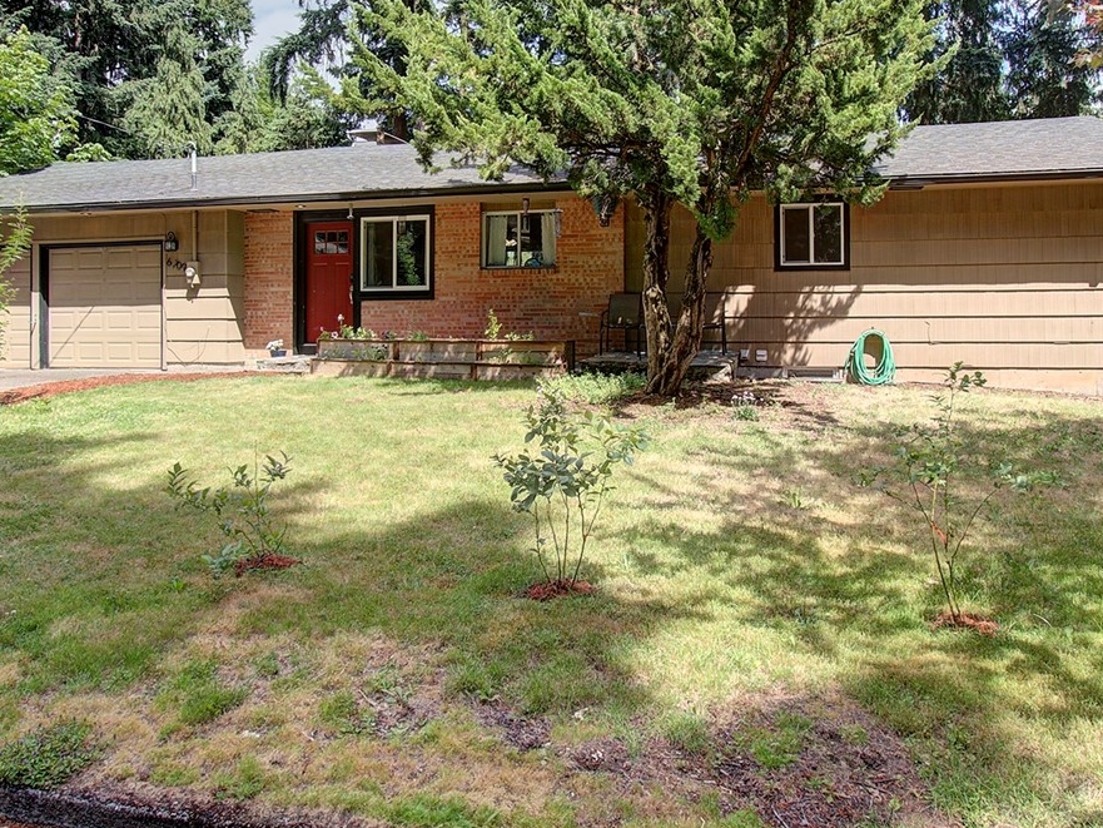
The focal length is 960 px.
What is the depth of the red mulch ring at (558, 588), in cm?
461.7
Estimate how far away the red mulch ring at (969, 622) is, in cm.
422.9
